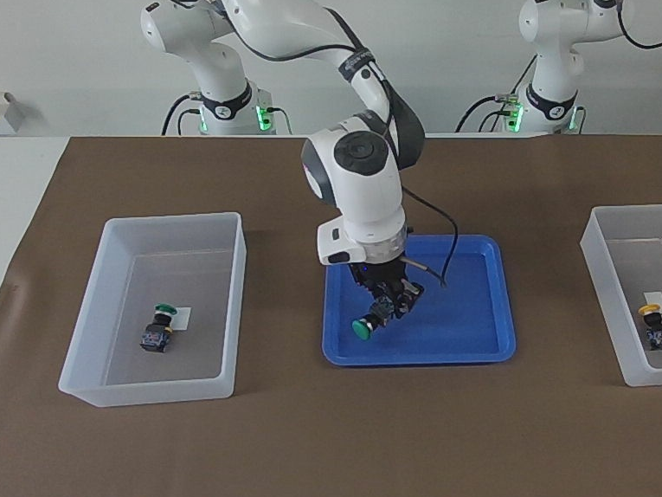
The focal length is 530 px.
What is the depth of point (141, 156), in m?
1.192
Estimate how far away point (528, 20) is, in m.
1.137
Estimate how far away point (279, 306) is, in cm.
97.6
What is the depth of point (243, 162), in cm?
119.0
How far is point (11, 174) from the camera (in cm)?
115.0
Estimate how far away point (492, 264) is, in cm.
102.1
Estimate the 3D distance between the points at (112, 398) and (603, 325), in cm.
84.9
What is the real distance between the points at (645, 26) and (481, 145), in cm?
94.5
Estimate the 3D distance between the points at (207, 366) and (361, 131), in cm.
50.6
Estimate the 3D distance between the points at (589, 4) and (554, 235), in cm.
49.0
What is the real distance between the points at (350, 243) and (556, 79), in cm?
76.5
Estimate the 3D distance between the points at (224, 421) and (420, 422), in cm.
31.6
